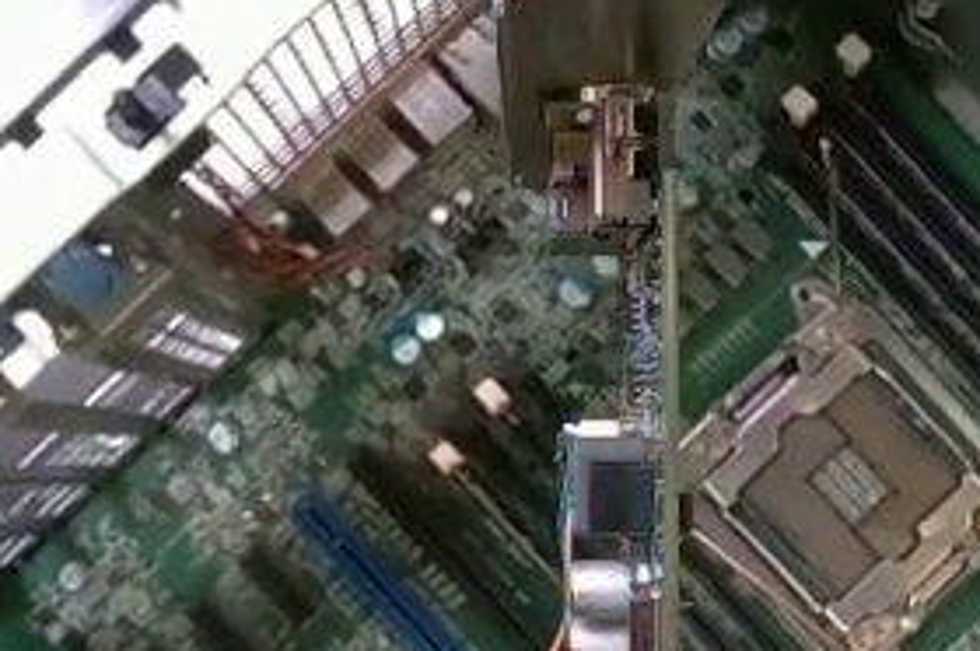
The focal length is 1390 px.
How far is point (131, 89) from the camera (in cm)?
23.6
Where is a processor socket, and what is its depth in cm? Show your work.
Position in the image: (852, 491)
Edges: (738, 390), (967, 574)
Size in pixels = sqrt((967 - 738)**2 + (574 - 390)**2) = 294 px
Actual size ~ 8.1 cm
Depth = focal length * actual size / size in pixels = 1390 * 8.1 / 294 = 38.3 cm
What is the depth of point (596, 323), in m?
0.388
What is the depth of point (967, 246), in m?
0.385
